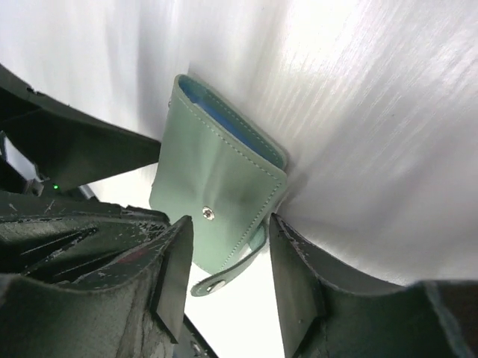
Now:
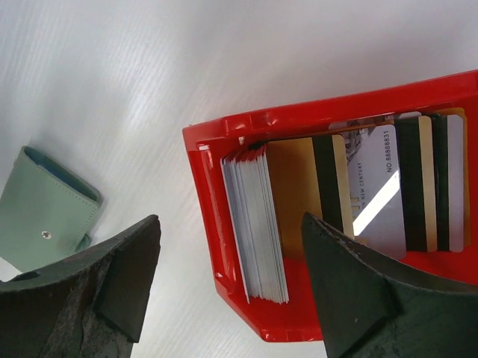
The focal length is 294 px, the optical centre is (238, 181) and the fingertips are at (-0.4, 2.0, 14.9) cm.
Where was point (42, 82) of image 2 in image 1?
out of view
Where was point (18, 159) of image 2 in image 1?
[172, 95]
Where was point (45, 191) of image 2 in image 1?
[206, 145]
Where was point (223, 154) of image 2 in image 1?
out of view
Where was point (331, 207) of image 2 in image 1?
out of view
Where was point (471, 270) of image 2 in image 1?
out of view
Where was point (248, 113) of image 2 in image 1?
out of view
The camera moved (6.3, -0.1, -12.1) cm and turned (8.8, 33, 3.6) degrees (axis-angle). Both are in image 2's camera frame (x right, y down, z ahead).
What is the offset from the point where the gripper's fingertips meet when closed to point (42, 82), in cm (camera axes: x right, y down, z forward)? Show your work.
Match in image 1: out of view, so can't triangulate
Depth by eye ≈ 23.0 cm
Right of the camera ≈ -15.6 cm
Down from the camera ≈ -7.9 cm
Offset = (right, down, depth) - fingertips = (-15.6, -7.9, 23.0) - (-0.4, 2.0, 14.9) = (-15.2, -9.9, 8.1) cm
Between the fingers? no
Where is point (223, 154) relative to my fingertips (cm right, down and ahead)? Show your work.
Match in image 1: out of view, so can't triangulate
Depth by eye ≈ 17.2 cm
Right of the camera = (x - centre x) × depth / focal length = (223 - 238) × 17.2 / 294 = -0.9 cm
Down from the camera = (y - centre y) × depth / focal length = (154 - 181) × 17.2 / 294 = -1.6 cm
Offset = (right, down, depth) - fingertips = (-0.9, -1.6, 17.2) - (-0.4, 2.0, 14.9) = (-0.5, -3.6, 2.3) cm
Between the fingers? no
